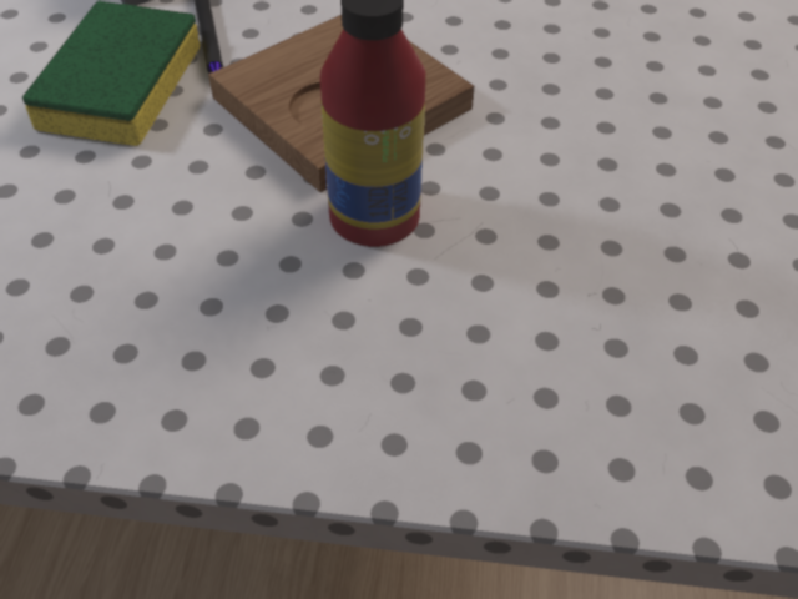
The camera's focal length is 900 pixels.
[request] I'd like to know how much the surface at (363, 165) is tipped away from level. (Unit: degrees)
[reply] 90
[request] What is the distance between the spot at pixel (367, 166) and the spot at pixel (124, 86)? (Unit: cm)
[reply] 19.5
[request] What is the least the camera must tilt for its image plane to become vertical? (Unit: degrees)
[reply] 50
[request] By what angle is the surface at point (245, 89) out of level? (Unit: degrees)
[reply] 0
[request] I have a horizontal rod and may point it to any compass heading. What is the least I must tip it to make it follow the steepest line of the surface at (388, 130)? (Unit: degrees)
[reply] 89
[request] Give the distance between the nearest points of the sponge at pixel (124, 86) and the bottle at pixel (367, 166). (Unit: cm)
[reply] 13.3
